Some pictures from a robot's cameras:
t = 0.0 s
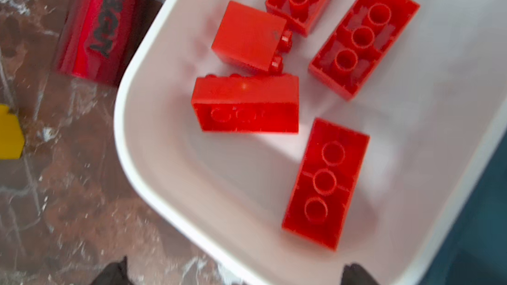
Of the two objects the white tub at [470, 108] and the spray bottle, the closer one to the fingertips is the white tub.
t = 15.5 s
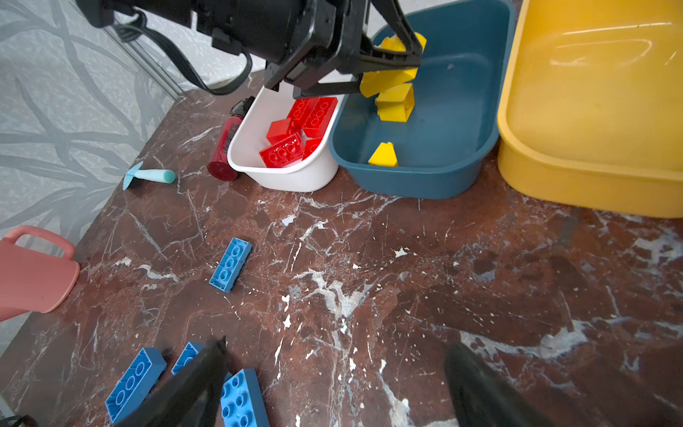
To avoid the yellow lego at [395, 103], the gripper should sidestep left.
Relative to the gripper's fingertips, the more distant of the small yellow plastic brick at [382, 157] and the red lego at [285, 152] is the red lego.
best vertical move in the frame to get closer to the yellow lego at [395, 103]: up
